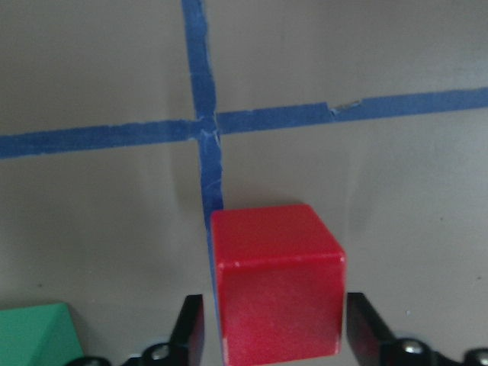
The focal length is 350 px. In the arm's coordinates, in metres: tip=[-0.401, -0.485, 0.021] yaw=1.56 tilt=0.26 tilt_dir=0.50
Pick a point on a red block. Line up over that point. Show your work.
Red block: at (280, 262)
Going straight down, the gripper lands at: (273, 311)
Error right in the image ≈ 0.000 m
Error up in the image ≈ 0.035 m
Image right, in the arm's axes = (cos(yaw), sin(yaw)) = (cos(1.56), sin(1.56)) = (0.011, 1.000)
Image up, in the arm's axes = (-sin(yaw), cos(yaw)) = (-1.000, 0.011)
Move = error right * image right + error up * image up = 0.000 * (0.011, 1.000) + 0.035 * (-1.000, 0.011) = (-0.035, 0.000) m
New position = tip + move = (-0.401, -0.485) + (-0.035, 0.000) = (-0.436, -0.485) m
Length of the move = sqrt((-0.035)^2 + 0.000^2) = 0.035 m
Already lined up (within 0.02 m)? 0.035 >= 0.02, so no
